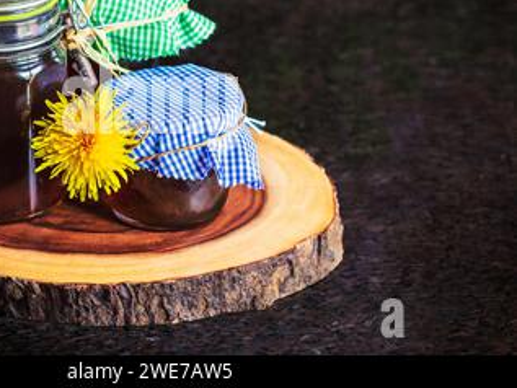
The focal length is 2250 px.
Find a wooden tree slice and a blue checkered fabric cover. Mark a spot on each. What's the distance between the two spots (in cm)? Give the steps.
Wooden tree slice: at (118, 274), depth ≈ 91.4 cm
Blue checkered fabric cover: at (190, 123), depth ≈ 92.5 cm
Gap in the image plane ≈ 6.8 cm
Depth gap = 92.5 - 91.4 = 1.1 cm
Straight-line distance = √(gap in the image plane² + depth gap²) = √(6.8² + 1.1²) = 6.9 cm
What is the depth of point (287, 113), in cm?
112.6
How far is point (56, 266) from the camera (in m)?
0.919
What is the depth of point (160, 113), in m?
0.930
